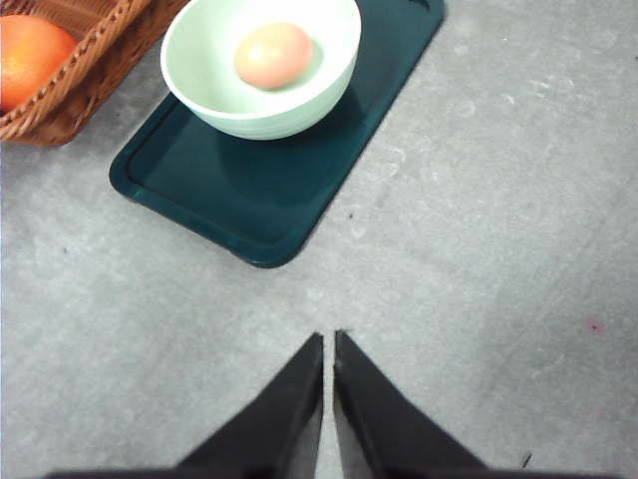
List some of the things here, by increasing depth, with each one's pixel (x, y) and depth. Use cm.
- dark green tray: [260, 202]; 31.5 cm
- brown wicker basket: [112, 35]; 32.1 cm
- brown egg: [273, 55]; 32.3 cm
- orange fruit: [32, 48]; 32.4 cm
- light green bowl: [198, 46]; 32.8 cm

